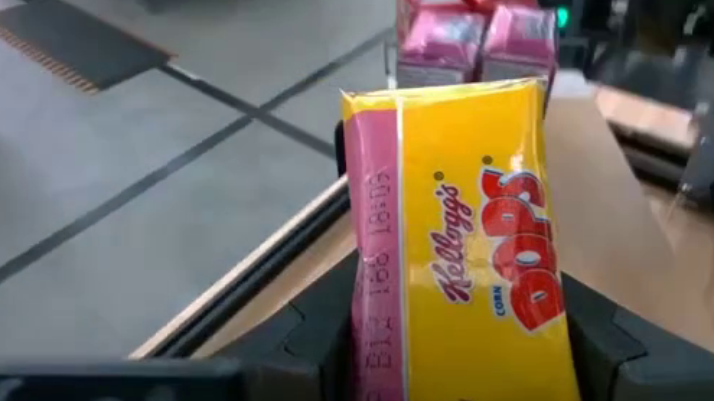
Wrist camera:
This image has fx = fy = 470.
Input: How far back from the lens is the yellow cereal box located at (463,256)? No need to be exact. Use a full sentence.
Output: The z-distance from the camera to the yellow cereal box located at (463,256) is 7 cm.
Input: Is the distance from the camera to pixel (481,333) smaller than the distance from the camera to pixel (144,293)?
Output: yep
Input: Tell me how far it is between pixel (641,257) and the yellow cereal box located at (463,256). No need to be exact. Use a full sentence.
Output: Going straight from pixel (641,257) to the yellow cereal box located at (463,256) covers 28 cm.
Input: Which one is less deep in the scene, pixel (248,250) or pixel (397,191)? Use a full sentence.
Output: Between pixel (248,250) and pixel (397,191), the one more in the foreground is pixel (397,191).
